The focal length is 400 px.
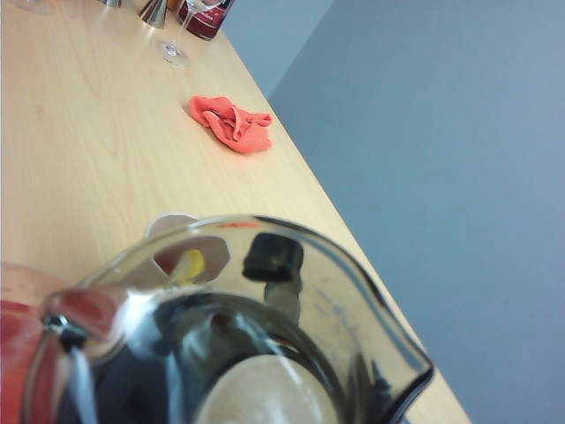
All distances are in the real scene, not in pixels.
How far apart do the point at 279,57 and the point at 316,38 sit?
0.23 m

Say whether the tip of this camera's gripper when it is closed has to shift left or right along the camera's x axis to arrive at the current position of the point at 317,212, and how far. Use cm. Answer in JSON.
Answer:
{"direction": "right", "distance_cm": 5.9}

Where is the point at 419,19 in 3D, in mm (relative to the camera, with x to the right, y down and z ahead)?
(545, -786, 1663)

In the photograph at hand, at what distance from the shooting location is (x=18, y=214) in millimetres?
351

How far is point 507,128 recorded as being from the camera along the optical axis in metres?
1.33

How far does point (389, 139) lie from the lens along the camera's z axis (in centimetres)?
171.1

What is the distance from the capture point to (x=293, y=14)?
212.8 cm

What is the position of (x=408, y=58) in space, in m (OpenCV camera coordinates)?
(0.506, -0.637, 1.691)

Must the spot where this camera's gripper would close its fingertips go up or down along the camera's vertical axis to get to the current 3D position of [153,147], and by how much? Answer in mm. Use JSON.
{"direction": "up", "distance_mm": 120}

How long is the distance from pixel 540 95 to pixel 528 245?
46.9cm

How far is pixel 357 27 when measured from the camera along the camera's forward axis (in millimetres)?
1979

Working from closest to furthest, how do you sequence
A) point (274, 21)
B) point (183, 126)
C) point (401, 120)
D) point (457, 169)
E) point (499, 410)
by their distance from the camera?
point (183, 126)
point (499, 410)
point (457, 169)
point (401, 120)
point (274, 21)

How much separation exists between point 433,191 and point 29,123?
4.468ft

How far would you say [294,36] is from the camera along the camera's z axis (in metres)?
2.24

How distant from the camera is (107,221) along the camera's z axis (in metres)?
0.40

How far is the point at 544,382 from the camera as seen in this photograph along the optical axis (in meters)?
1.17

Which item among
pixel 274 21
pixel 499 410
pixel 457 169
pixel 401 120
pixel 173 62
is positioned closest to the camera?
pixel 173 62

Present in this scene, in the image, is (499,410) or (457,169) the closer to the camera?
(499,410)

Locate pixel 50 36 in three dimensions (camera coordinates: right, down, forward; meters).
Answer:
(-0.327, -0.241, 0.556)

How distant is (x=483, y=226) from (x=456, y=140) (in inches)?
13.05

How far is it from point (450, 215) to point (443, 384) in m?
0.99

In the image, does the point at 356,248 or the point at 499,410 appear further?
the point at 499,410

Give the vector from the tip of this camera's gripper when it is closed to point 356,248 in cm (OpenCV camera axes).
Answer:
(12.4, 2.6, 57.5)

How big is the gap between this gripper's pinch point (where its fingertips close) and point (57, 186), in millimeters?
374

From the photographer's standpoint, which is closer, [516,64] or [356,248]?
[356,248]

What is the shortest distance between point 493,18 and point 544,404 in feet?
4.12

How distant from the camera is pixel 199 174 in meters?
0.55
